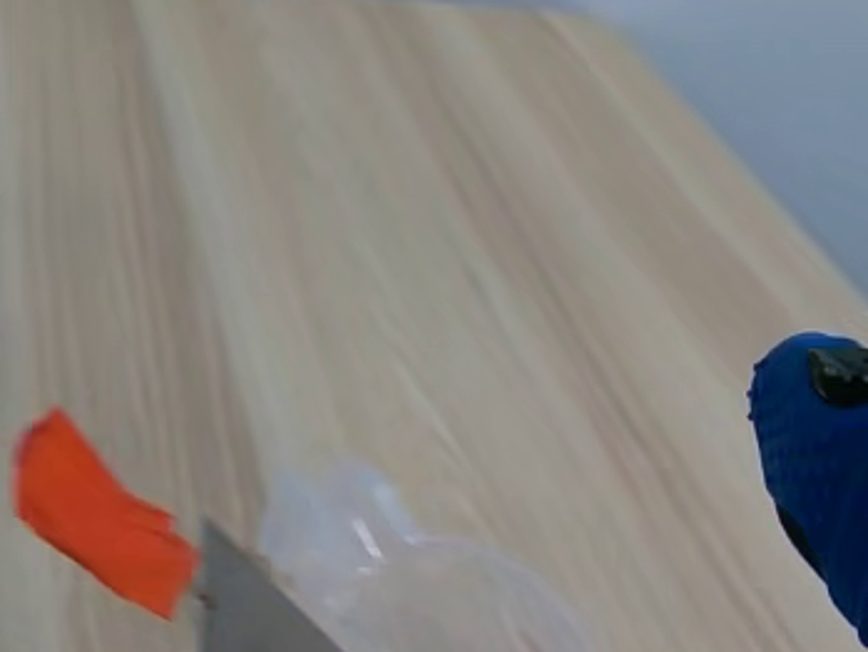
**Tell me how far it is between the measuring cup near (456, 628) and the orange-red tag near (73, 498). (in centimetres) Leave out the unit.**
15.0

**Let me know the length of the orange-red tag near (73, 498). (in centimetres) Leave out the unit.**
4.1

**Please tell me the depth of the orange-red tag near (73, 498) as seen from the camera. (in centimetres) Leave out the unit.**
17.4

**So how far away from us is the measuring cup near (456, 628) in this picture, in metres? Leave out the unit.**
0.294

